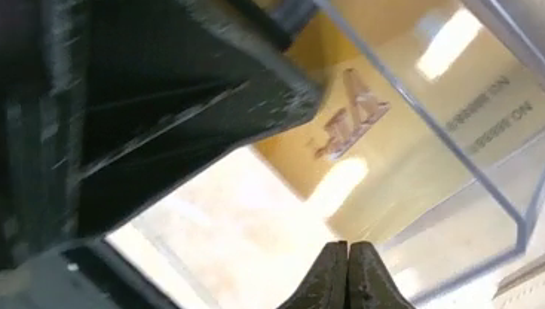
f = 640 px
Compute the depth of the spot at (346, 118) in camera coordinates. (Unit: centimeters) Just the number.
18.5
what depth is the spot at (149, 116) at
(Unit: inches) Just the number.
5.4
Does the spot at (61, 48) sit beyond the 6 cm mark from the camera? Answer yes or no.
yes
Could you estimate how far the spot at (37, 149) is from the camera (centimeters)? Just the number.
11.2
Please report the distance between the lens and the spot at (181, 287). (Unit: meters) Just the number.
0.307
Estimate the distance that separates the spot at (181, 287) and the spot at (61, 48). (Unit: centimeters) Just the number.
22.3
